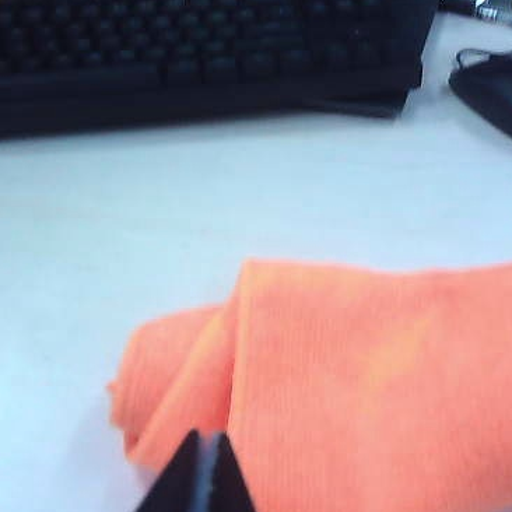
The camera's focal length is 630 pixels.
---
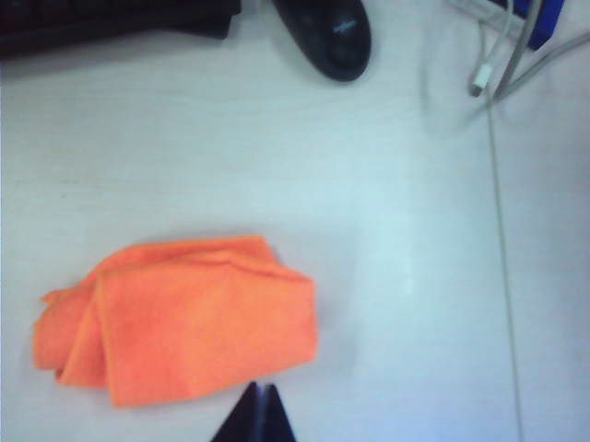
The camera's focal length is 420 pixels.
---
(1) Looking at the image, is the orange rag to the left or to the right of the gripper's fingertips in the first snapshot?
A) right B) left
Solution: A
